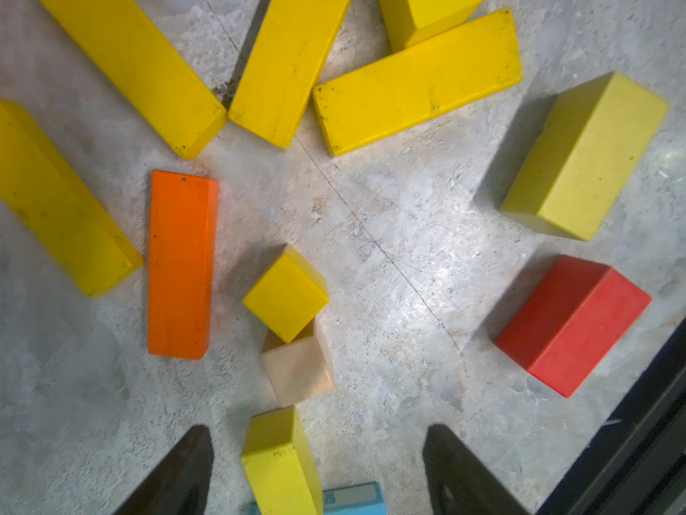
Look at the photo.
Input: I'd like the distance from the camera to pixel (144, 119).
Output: 143 mm
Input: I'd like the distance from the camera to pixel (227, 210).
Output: 155 mm
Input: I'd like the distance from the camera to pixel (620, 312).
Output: 154 mm
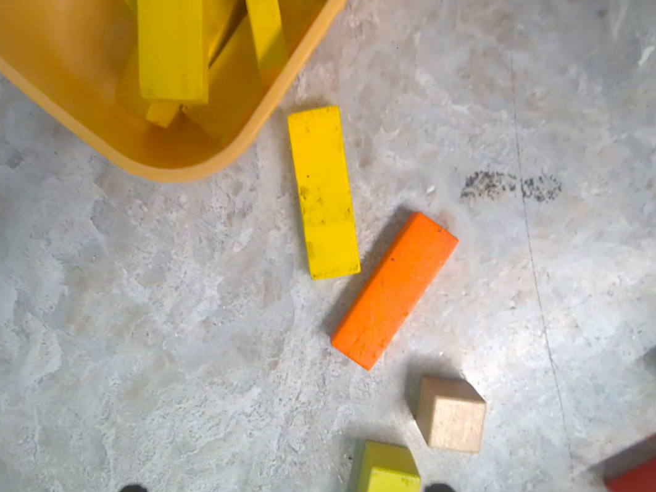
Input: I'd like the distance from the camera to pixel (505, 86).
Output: 251 mm
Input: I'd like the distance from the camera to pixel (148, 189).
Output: 248 mm
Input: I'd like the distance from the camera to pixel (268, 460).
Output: 266 mm
